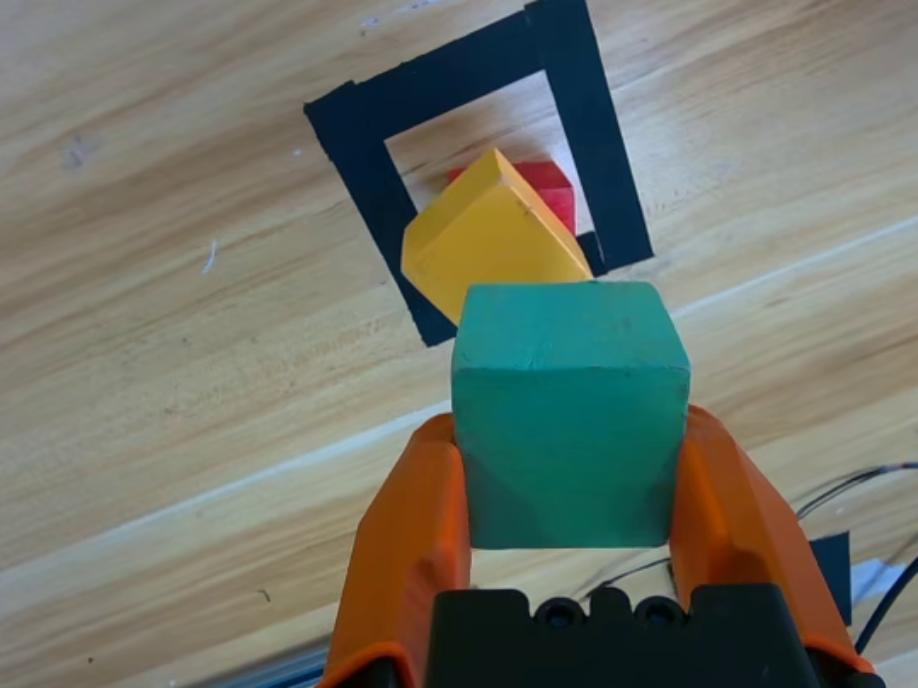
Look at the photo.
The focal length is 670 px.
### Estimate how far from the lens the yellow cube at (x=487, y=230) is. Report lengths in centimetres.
approx. 18.0 centimetres

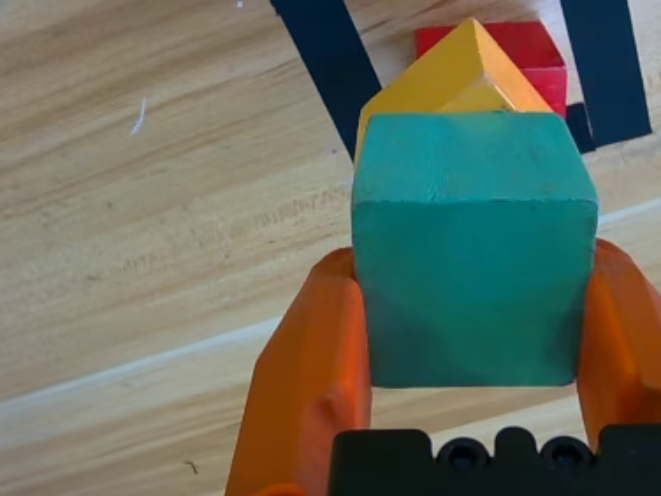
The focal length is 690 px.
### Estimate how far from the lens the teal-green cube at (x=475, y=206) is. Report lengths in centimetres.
approx. 11.3 centimetres

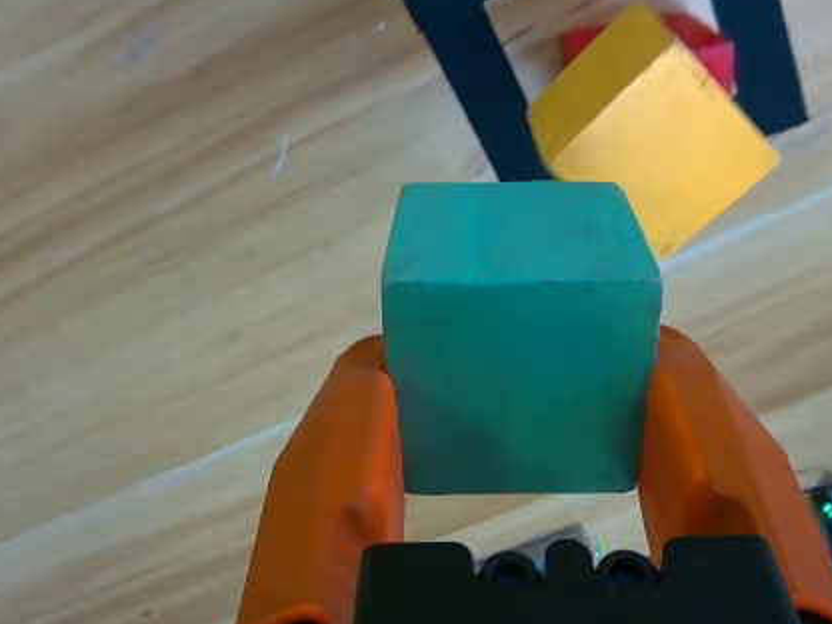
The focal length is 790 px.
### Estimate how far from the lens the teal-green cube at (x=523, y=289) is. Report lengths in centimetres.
approx. 11.3 centimetres

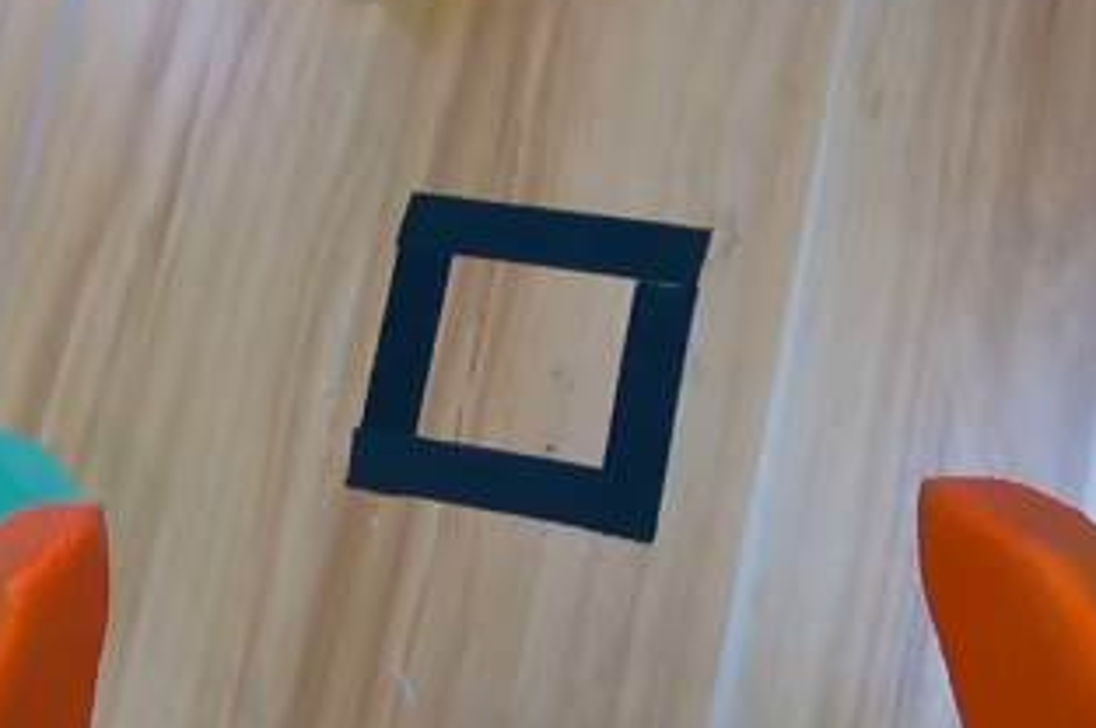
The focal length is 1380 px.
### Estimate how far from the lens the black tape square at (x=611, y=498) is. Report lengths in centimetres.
approx. 43.1 centimetres

